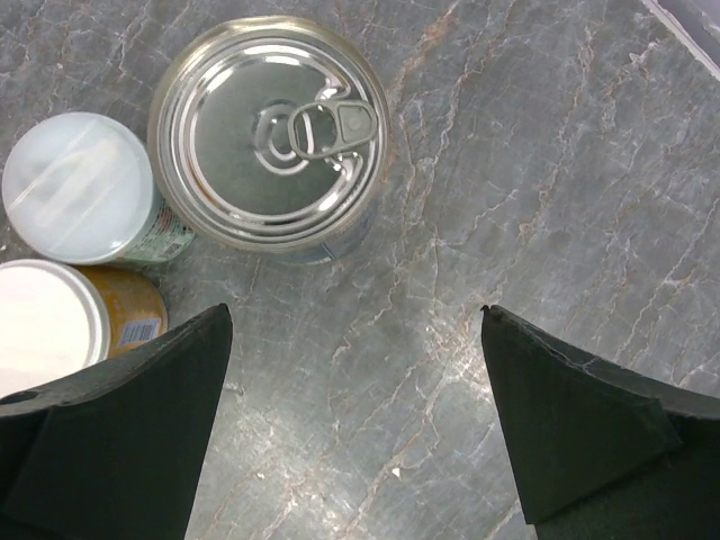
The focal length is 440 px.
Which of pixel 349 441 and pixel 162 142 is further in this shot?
pixel 349 441

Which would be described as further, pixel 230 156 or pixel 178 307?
pixel 178 307

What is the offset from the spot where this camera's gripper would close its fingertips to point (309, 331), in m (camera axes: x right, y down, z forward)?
(-0.028, 0.019, 0.110)

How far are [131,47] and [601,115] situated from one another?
29.0 cm

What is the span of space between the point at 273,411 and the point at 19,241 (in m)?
0.185

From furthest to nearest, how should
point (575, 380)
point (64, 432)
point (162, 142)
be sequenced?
point (162, 142) → point (575, 380) → point (64, 432)

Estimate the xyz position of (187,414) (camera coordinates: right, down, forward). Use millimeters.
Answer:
(-44, 37, 112)

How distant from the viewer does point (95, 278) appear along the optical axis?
0.667 ft

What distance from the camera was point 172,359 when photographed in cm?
10.3

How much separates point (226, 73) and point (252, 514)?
23.7cm

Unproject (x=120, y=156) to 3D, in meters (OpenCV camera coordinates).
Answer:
(-0.106, -0.051, 0.194)

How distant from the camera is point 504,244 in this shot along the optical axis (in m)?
0.262

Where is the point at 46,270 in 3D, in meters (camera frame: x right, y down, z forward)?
(-0.135, 0.000, 0.187)

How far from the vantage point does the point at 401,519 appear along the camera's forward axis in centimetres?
25.6

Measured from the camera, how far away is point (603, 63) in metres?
0.266

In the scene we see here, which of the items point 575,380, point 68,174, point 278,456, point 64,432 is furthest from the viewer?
point 278,456

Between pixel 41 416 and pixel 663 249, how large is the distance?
1.001 ft

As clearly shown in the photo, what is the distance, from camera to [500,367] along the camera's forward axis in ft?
0.429

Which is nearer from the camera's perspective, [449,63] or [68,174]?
[68,174]

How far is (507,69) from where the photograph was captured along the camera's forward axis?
26.5 centimetres

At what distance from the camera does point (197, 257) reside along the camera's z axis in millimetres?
261

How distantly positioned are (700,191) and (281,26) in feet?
0.856

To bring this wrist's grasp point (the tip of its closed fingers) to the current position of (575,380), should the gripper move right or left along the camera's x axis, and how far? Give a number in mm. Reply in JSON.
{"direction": "right", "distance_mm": 45}

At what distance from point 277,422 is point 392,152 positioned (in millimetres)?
174

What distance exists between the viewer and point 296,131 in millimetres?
155

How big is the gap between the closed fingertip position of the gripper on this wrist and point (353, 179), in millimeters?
50

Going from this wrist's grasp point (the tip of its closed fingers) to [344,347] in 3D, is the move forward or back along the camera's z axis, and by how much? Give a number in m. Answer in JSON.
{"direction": "forward", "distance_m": 0.110}
